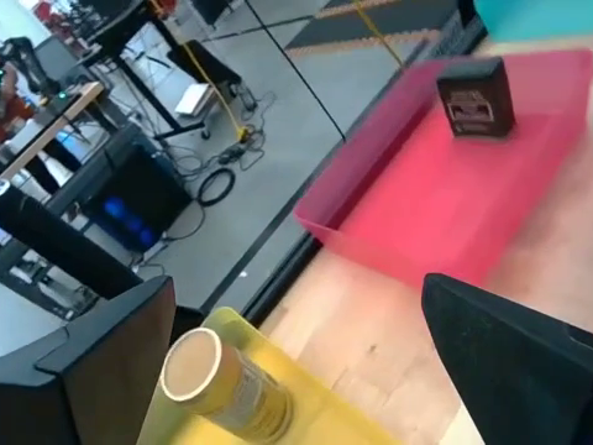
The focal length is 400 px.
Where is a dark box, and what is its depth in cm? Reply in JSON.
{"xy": [473, 97], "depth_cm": 40.1}
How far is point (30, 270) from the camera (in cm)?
277.2
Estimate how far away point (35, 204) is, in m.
1.253
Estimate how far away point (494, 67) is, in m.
0.373
